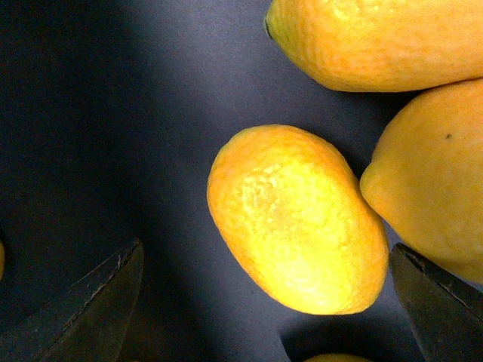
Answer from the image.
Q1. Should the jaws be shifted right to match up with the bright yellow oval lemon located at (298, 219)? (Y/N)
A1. Y.

